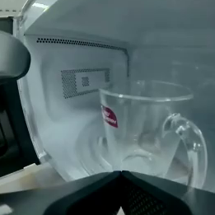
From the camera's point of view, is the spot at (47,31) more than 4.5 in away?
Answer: yes
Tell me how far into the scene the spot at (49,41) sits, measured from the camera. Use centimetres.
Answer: I'd say 16.7 cm.
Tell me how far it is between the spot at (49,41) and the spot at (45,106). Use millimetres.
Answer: It's about 100 mm.
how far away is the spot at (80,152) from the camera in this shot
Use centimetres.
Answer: Looks like 18.8 cm.
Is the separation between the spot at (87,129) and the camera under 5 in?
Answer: no
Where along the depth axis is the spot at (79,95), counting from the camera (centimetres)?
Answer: Looks like 26.5 cm.
